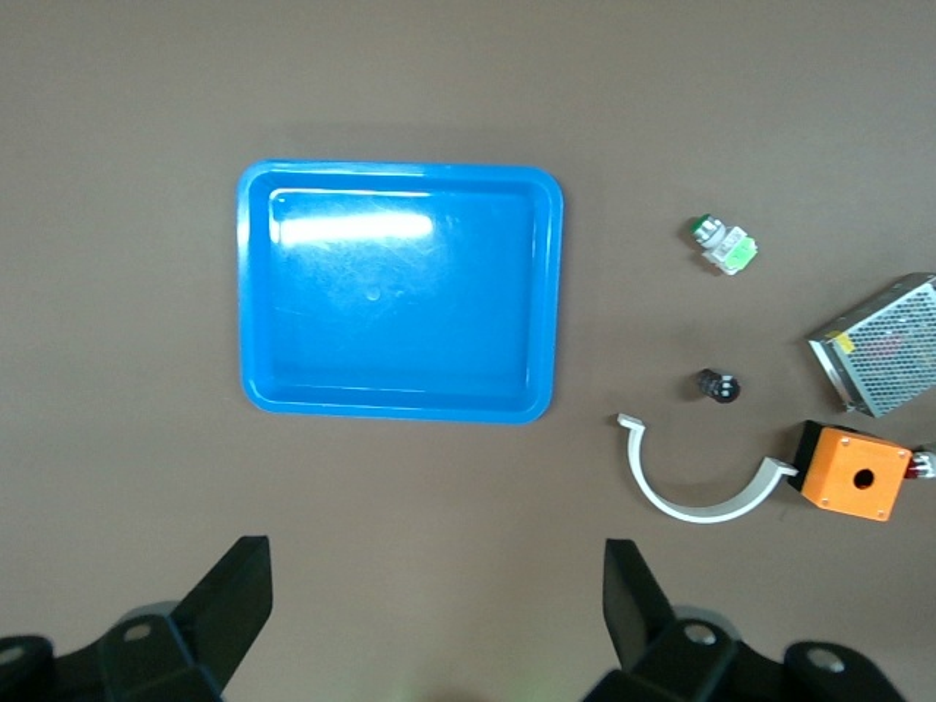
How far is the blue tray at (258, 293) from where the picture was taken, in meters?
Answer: 0.605m, roughly.
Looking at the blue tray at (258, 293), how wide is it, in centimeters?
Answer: Probably around 33.3cm.
